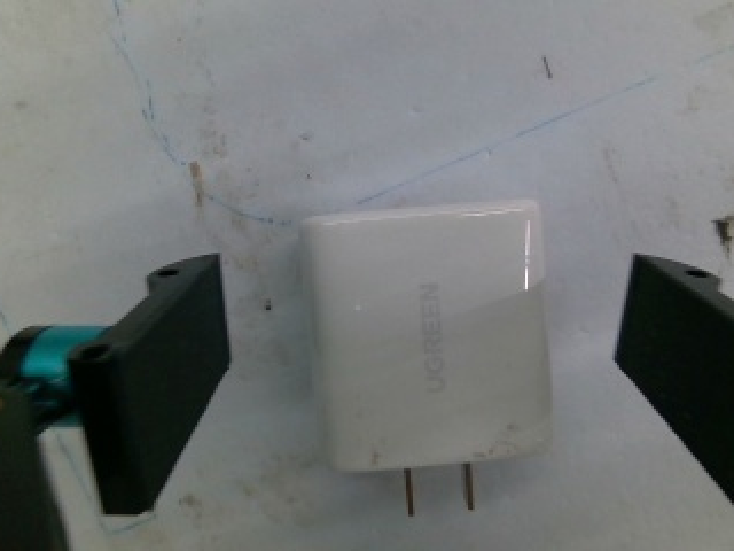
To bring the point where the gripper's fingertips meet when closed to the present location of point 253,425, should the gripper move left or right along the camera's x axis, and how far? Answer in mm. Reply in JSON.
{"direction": "left", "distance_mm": 40}

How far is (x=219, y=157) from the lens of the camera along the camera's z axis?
11.8 centimetres

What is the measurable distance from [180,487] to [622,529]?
0.11m

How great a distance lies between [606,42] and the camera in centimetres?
11.5

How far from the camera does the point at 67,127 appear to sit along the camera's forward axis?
0.12m

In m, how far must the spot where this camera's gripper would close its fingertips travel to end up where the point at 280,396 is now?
0.04

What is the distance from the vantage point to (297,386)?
12.0 cm

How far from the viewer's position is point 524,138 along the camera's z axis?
0.12 meters

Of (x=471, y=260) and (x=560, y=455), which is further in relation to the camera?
(x=560, y=455)

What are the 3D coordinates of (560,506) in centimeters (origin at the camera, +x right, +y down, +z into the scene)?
(4.8, 5.7, 12.1)

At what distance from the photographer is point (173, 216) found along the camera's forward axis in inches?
4.67

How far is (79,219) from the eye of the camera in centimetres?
11.9

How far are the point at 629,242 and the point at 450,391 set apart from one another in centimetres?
6.1

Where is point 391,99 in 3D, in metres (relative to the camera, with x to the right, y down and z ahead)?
(0.006, -0.041, 0.117)

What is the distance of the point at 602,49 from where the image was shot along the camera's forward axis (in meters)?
0.12

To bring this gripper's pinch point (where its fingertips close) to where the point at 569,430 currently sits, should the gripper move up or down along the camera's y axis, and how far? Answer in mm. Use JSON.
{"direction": "down", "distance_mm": 30}

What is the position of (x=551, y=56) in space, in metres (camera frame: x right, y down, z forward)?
(0.043, -0.051, 0.115)

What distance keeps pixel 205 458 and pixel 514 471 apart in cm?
7.6

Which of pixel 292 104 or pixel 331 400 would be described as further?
pixel 292 104

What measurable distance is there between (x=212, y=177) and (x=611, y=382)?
4.23 inches

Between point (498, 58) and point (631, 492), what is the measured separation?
11.0 centimetres

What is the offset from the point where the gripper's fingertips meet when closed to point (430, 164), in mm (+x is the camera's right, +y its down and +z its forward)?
(3, -34, 4)

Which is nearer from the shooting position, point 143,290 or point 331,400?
point 331,400

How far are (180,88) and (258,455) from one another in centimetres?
8.9

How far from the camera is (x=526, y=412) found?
0.09 metres
